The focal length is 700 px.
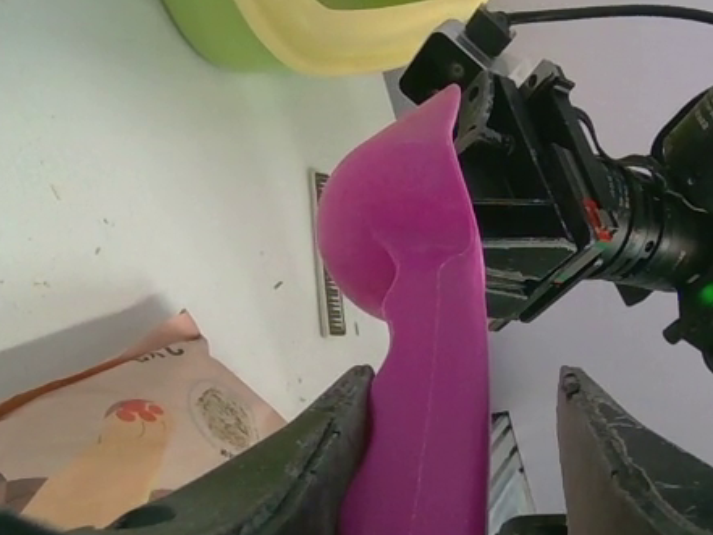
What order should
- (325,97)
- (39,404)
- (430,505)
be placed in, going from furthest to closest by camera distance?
(325,97) → (39,404) → (430,505)

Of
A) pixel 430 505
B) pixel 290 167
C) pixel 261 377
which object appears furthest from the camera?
pixel 290 167

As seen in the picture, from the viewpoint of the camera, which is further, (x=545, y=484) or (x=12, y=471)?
(x=545, y=484)

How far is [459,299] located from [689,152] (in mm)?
205

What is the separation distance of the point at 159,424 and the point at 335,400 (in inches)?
9.25

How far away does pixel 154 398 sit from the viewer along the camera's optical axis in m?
0.35

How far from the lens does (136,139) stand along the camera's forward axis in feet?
1.53

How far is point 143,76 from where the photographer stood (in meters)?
0.49

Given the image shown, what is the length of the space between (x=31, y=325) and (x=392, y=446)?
30.5 centimetres

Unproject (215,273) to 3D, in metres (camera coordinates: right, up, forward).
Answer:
(-0.093, -0.005, 0.495)

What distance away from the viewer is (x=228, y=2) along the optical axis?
475 mm

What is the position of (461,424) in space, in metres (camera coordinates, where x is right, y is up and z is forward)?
(0.018, -0.027, 0.119)

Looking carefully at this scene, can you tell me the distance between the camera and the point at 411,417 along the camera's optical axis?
4.83 inches

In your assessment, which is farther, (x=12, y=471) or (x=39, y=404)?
(x=39, y=404)

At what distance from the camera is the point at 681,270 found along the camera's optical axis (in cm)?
31.8

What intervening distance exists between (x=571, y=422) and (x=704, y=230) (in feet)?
0.78

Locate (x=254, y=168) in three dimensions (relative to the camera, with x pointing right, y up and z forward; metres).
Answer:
(-0.075, 0.075, 0.560)

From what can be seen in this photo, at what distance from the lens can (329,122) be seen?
67.1 cm

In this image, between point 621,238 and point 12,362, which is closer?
point 621,238

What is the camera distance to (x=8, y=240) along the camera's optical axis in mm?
379

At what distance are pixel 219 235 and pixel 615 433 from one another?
0.43 m

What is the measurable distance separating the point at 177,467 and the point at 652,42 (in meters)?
0.64

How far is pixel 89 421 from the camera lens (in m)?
0.32
